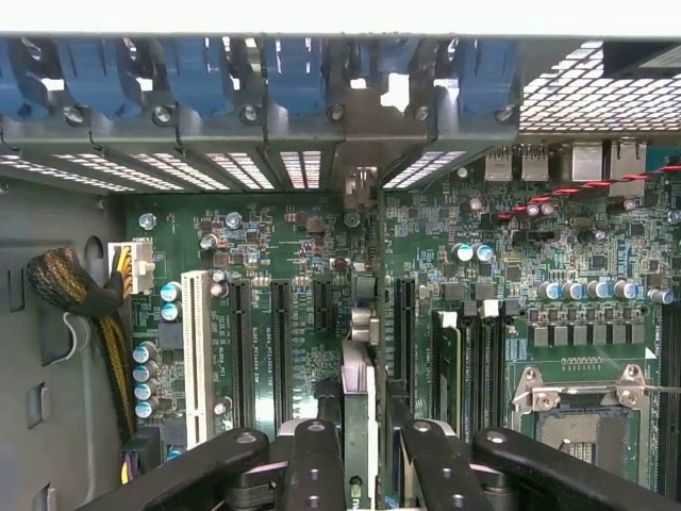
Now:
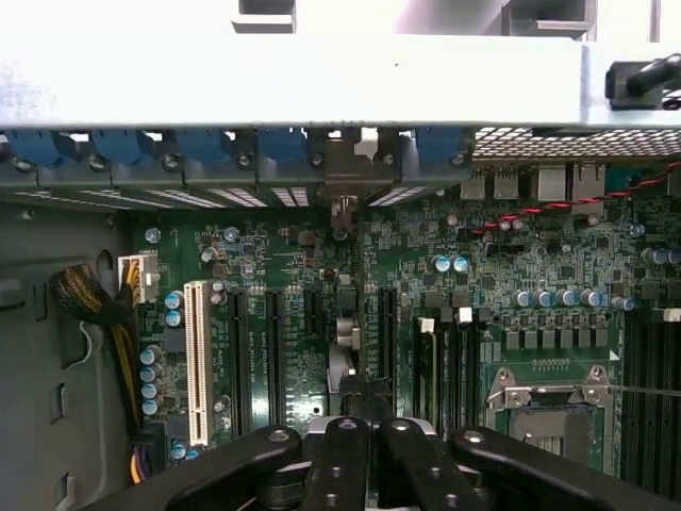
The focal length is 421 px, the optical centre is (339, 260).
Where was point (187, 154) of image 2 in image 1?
[182, 102]
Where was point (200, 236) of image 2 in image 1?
[199, 222]
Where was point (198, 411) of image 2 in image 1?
[196, 414]
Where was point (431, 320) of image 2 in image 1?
[453, 314]
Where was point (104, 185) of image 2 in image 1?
[84, 144]
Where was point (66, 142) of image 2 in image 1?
[36, 88]
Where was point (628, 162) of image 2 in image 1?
[672, 138]
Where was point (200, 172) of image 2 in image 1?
[198, 128]
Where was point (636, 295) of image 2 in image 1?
[675, 287]
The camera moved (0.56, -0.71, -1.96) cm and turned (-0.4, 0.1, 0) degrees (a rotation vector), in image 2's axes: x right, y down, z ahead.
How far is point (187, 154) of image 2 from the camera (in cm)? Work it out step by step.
Match in image 1: (182, 102)
Lens distortion: small
Corrected for the turn = (182, 102) rotated by (0.4, -0.1, 0) degrees = (181, 99)
Shift in y = 99 - 154 = -55 px
Pixels from centre = 99 - 260 = -161 px
Depth = (focal length · move down - pixels from centre · move ahead) / shift = (421 · (-0.71) - (-161) · (-1.96)) / (-55) = (-298.91 - 315.56) / (-55) = -614.47 / (-55) = 11.2 cm
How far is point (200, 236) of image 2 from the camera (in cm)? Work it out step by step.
Match in image 1: (199, 222)
Lens distortion: small
Corrected for the turn = (199, 222) rotated by (0.4, -0.1, 0) degrees = (198, 219)
Shift in y = 219 - 236 = -17 px
Pixels from centre = 219 - 260 = -41 px
Depth = (focal length · move down - pixels from centre · move ahead) / shift = (421 · (-0.71) - (-41) · (-1.96)) / (-17) = (-298.91 - 80.36) / (-17) = -379.27 / (-17) = 22.3 cm
